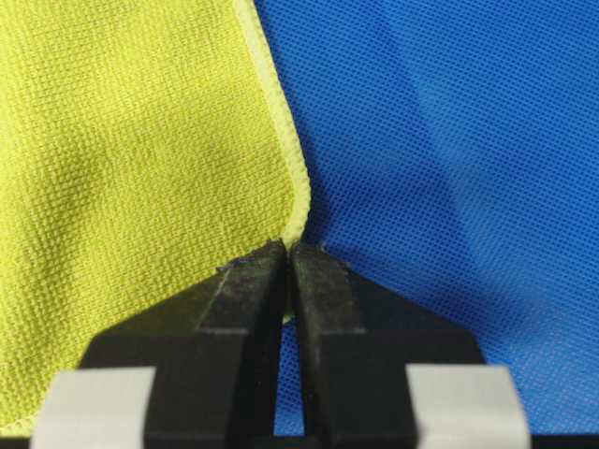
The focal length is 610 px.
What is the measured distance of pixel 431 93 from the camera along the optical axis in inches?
6.68

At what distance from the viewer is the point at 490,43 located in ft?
0.559

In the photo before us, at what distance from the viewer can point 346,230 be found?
16.6 centimetres

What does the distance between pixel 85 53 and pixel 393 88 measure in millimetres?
84

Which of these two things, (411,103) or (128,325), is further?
(411,103)

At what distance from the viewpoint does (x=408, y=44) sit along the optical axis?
0.561 ft

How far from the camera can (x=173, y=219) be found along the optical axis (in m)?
0.155

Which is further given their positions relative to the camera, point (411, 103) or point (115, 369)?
point (411, 103)

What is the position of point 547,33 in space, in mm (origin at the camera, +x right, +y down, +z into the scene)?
(71, -56, 171)

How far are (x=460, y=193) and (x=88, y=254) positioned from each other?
0.330 ft

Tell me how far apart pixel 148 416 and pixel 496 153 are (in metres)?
0.126

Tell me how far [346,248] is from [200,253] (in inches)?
1.56

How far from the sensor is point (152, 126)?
156 mm

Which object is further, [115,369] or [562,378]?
[562,378]

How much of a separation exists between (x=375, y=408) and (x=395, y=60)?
118 millimetres

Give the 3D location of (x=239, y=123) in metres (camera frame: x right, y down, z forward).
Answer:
(-0.015, -0.029, 0.159)

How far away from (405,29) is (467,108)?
28 mm

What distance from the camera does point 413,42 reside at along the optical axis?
17.1 centimetres

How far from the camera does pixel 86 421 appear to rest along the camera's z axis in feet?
0.231

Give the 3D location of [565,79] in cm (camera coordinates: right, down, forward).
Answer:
(7.6, -4.3, 17.0)

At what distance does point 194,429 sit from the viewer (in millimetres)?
77
